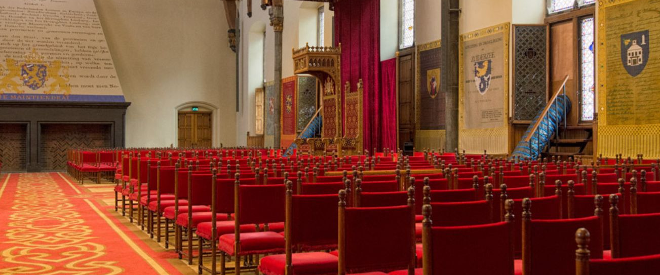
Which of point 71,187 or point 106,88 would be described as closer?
point 71,187

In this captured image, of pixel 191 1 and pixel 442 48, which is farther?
pixel 191 1

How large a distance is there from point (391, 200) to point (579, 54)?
976 cm

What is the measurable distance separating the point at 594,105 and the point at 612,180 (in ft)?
21.5

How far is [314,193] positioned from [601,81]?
8344mm

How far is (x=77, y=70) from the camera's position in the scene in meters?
22.1

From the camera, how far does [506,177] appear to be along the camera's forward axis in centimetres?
541

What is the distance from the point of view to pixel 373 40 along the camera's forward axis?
17.2 metres

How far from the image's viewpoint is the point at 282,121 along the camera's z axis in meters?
23.7

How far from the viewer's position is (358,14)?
1793 cm

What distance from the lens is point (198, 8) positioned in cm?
2591

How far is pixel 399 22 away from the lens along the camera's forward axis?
57.4 ft

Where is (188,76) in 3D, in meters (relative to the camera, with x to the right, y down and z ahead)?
(-5.45, -2.34, 25.76)

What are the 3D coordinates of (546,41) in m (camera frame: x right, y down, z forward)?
(4.24, -1.87, 13.01)

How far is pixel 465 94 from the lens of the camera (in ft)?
47.0

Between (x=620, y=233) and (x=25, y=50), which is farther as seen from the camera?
(x=25, y=50)

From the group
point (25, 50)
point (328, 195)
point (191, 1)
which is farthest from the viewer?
point (191, 1)

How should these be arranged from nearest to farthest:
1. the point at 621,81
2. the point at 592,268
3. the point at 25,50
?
1. the point at 592,268
2. the point at 621,81
3. the point at 25,50

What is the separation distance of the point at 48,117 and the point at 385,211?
68.7ft

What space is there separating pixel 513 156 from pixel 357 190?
22.8 feet

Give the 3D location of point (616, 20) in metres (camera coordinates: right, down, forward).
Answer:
(4.67, -1.91, 10.82)

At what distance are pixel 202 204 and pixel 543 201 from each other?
2936 millimetres

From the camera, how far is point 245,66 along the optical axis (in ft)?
85.5
